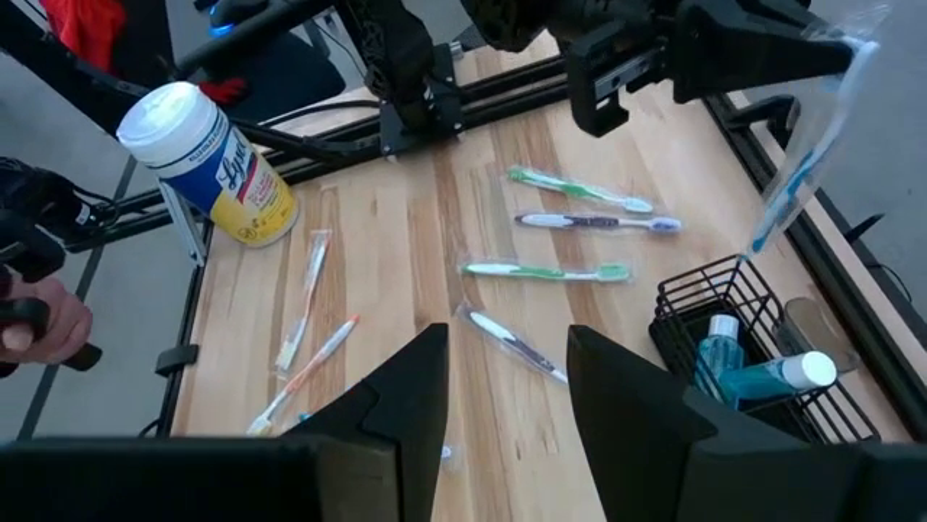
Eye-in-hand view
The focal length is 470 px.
Input: If this photo were printed on thin paper, held up to a light and viewed from the back, on which side would the white-lidded yellow-blue canister be: left or right?
Output: Right
Input: Is the white-lidded yellow-blue canister closer to the left or right edge of the photo?
Output: Left
